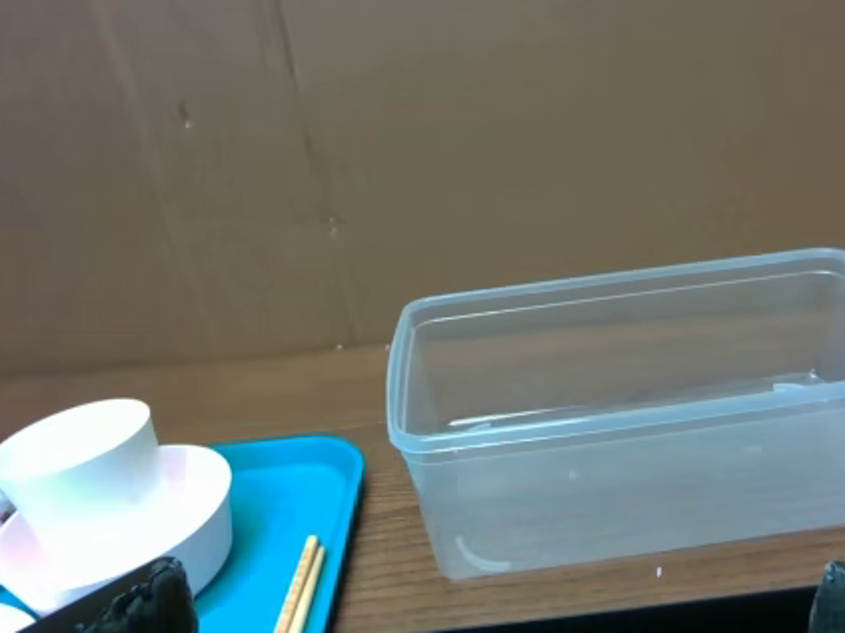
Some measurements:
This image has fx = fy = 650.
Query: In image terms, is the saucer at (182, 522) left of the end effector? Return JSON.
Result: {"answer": true}
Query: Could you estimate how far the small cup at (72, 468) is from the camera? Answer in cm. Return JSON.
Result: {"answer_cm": 31.6}
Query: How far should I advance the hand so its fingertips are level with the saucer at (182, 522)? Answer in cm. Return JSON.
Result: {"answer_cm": 21.3}
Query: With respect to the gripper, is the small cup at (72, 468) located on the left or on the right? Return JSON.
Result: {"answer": "left"}
